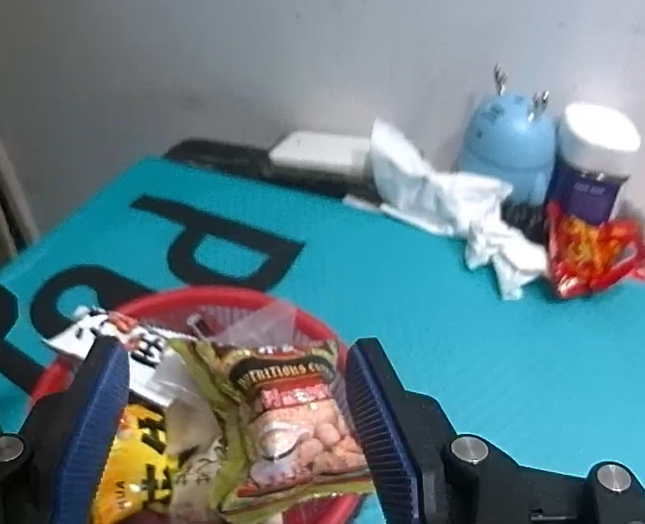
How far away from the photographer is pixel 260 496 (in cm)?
17.9

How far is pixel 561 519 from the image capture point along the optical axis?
0.07 m

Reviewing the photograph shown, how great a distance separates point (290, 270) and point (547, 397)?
0.697 ft

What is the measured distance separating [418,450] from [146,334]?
20.1 cm

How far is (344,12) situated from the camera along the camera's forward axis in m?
0.43

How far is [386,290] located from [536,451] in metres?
0.16

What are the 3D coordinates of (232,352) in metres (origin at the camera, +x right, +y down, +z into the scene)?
(-0.037, 0.038, 0.211)

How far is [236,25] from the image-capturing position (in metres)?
0.47

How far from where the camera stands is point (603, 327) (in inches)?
13.43

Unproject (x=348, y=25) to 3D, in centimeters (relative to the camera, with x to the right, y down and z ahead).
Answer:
(2.9, -21.5, 43.6)

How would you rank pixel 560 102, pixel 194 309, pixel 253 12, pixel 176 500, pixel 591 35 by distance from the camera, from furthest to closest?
pixel 253 12
pixel 560 102
pixel 591 35
pixel 194 309
pixel 176 500

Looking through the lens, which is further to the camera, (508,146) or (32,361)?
(508,146)

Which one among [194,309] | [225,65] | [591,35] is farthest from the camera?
[225,65]

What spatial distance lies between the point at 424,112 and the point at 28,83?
57.1cm

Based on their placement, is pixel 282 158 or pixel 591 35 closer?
pixel 591 35

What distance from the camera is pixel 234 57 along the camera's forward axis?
49.9 centimetres

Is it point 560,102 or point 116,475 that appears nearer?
point 116,475

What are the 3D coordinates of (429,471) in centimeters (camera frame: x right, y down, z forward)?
(1.9, 3.5, 8.1)

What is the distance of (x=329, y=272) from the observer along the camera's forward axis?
0.39 meters

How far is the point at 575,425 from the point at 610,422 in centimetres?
2.7

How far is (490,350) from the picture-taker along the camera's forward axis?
0.34 meters

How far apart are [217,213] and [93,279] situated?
0.408ft

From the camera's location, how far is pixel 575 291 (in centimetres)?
35.3
